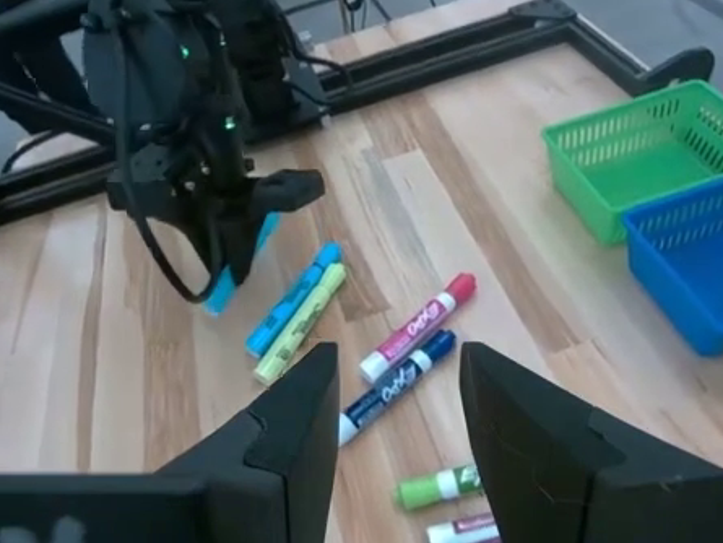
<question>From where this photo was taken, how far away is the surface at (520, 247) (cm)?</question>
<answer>Around 46 cm</answer>
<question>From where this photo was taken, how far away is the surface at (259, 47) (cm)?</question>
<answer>Around 54 cm</answer>
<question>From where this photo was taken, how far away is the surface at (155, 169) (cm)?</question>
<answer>Around 35 cm</answer>
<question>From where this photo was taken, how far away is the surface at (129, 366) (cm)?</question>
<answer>Around 45 cm</answer>
